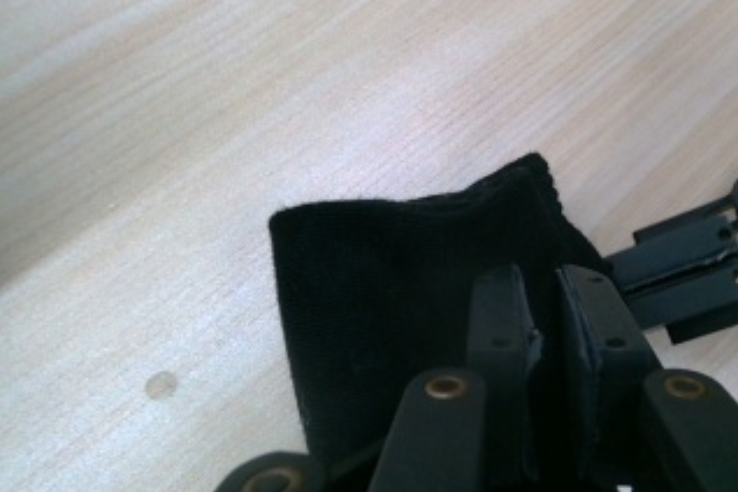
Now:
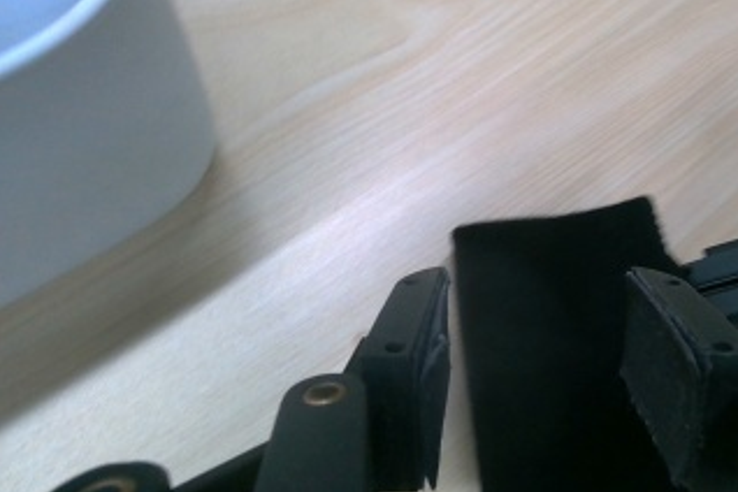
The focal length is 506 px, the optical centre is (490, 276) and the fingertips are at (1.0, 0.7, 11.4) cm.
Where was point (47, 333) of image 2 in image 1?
out of view
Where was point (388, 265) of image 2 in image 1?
[197, 277]
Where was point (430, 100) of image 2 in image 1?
[252, 44]
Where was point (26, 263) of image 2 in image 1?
out of view
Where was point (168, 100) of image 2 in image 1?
out of view
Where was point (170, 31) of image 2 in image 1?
out of view
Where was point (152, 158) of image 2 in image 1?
out of view
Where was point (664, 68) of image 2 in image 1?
out of view
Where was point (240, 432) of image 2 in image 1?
out of view
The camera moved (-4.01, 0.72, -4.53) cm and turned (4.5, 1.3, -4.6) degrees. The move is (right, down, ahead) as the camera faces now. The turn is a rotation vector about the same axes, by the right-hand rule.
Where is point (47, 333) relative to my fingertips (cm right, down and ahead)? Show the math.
Match in image 1: out of view, so can't triangulate
Depth ≈ 13.2 cm
Right of the camera = (x - centre x) · depth / focal length = (47 - 490) · 13.2 / 506 = -11.6 cm
Down from the camera = (y - centre y) · depth / focal length = (333 - 276) · 13.2 / 506 = 1.5 cm
Offset = (right, down, depth) - fingertips = (-11.6, 1.5, 13.2) - (1.0, 0.7, 11.4) = (-12.6, 0.8, 1.8) cm
Between the fingers? no
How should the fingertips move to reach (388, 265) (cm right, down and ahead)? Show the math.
Match in image 1: (197, 277)
Lens distortion: small
With the camera's turn undone = (197, 277) rotated by (-4.5, -1.3, 4.6) degrees = (180, 293)
Disparity in x = 180 - 388 = -208 px
Pixels from centre = 180 - 490 = -310 px
Depth = (focal length · move right - pixels from centre · move ahead) / disparity = (506 · (-4.01) - (-310) · (-4.53)) / (-208) = (-2029.06 - 1404.3) / (-208) = -3433.36 / (-208) = 16.5 cm
Right of the camera = (x - centre x) · depth / focal length = (388 - 490) · 16.5 / 506 = -3.3 cm
Down from the camera = (y - centre y) · depth / focal length = (265 - 276) · 16.5 / 506 = -0.4 cm
Offset = (right, down, depth) - fingertips = (-3.3, -0.4, 16.5) - (1.0, 0.7, 11.4) = (-4.3, -1.1, 5.1) cm
Between the fingers? no
